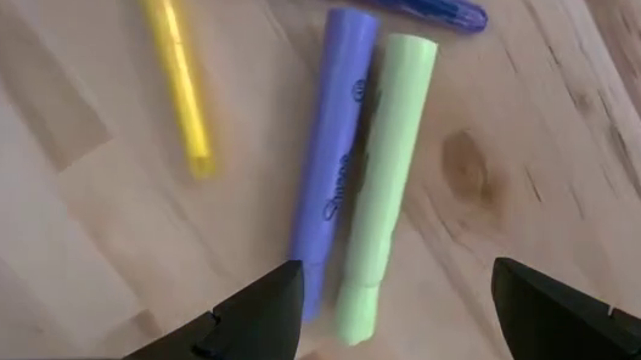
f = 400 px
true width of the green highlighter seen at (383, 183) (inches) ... 0.6
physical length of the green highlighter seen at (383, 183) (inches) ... 4.8
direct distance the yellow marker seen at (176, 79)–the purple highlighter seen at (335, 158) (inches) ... 2.7
